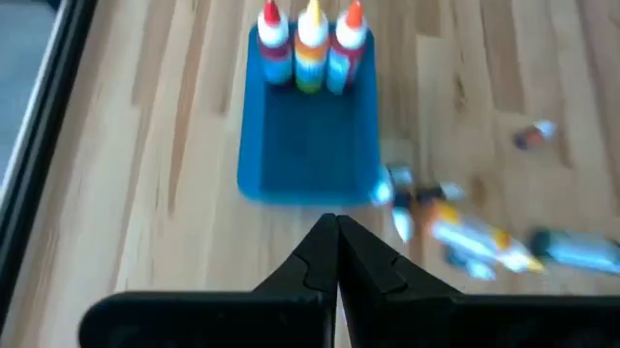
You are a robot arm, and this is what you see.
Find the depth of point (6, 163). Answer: ~31.6 centimetres
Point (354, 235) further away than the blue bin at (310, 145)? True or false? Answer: false
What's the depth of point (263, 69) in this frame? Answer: ~35.1 centimetres
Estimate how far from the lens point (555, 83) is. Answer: ~38.9 centimetres
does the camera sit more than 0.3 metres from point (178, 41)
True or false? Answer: true
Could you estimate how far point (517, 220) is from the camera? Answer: ~34.1 centimetres
